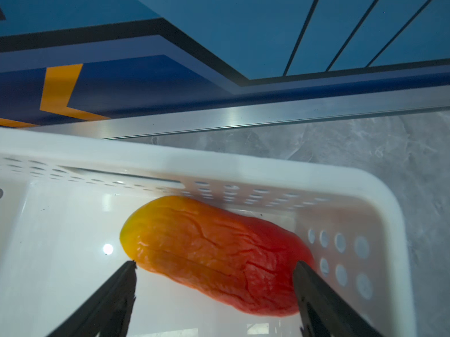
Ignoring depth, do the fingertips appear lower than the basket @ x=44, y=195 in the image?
yes

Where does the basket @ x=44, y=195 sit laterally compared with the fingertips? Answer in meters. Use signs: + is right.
-0.147

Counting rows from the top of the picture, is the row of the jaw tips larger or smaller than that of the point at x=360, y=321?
smaller

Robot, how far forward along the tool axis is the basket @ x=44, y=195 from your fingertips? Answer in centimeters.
7.1

